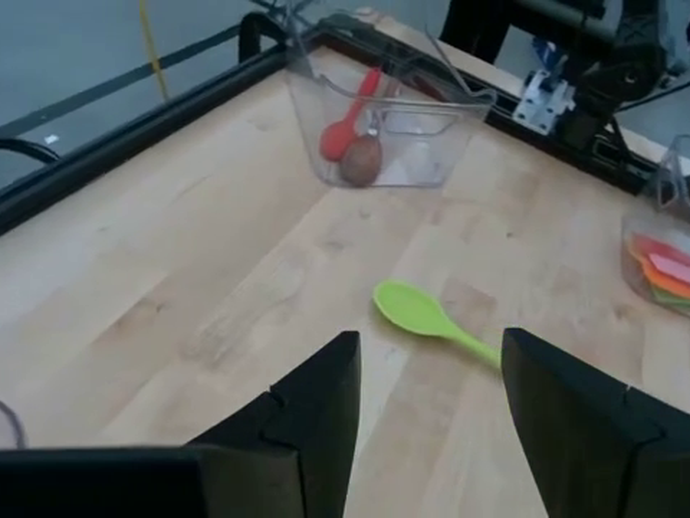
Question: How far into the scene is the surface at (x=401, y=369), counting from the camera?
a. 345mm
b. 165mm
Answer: a. 345mm

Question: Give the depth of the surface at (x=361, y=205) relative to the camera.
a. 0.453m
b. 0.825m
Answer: a. 0.453m

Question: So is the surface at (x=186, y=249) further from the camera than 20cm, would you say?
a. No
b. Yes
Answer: b. Yes

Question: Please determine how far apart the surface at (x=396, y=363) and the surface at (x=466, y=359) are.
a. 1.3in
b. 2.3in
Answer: b. 2.3in

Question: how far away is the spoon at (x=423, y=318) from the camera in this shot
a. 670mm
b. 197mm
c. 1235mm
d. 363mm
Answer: d. 363mm

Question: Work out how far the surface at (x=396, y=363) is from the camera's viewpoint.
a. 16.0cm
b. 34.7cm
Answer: b. 34.7cm

